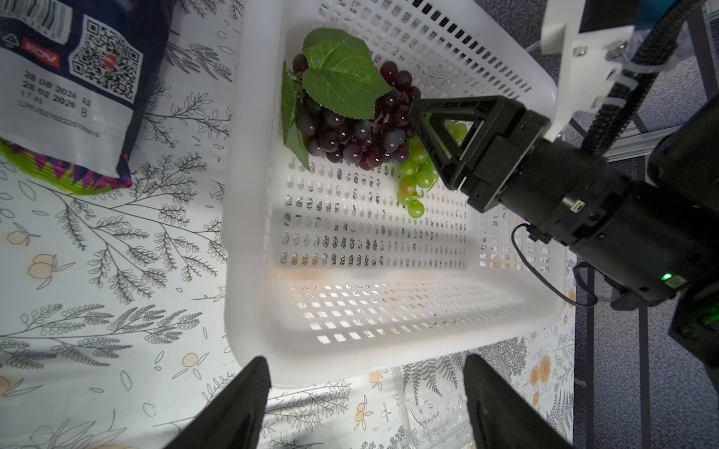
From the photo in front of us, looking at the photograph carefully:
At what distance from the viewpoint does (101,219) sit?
0.534 ft

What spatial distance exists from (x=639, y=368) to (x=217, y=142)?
0.820 metres

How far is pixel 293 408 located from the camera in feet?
0.735

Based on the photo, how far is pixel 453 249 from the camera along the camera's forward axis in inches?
13.40

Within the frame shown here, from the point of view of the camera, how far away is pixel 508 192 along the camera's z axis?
7.06 inches

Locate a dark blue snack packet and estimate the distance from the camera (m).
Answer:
(78,78), 0.138 m

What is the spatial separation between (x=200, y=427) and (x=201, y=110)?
20.2 centimetres

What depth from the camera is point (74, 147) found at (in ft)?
0.473

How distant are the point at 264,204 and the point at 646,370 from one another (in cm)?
78.1

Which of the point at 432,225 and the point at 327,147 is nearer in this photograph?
the point at 327,147

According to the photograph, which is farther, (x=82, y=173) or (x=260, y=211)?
(x=82, y=173)

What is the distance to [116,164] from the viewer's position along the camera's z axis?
152mm

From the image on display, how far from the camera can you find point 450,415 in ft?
1.085

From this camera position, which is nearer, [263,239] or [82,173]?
[263,239]

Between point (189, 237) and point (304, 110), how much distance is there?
0.129 m

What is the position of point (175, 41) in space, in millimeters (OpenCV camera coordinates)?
(-139, -126, 187)

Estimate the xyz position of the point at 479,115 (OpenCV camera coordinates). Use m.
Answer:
(0.082, -0.071, 0.178)

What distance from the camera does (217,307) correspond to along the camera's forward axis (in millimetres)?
195
